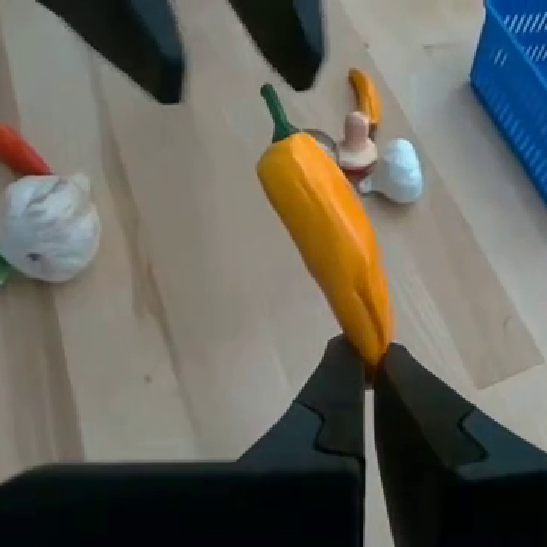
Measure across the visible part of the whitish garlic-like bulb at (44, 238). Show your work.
Physical span ~ 4.7 cm
Edge pixels: (44, 175), (44, 280)
Apparent span = 280 - 175 = 105 px
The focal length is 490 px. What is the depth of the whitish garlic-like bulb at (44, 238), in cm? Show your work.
Depth = focal length * physical span / apparent span = 490 * 4.7 / 105 = 21.9 cm
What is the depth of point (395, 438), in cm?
8.3
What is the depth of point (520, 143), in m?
0.336
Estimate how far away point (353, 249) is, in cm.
9.6
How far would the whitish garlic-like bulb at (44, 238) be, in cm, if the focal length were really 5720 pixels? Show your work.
Depth = focal length * physical span / apparent span = 5720 * 4.7 / 105 = 256.0 cm
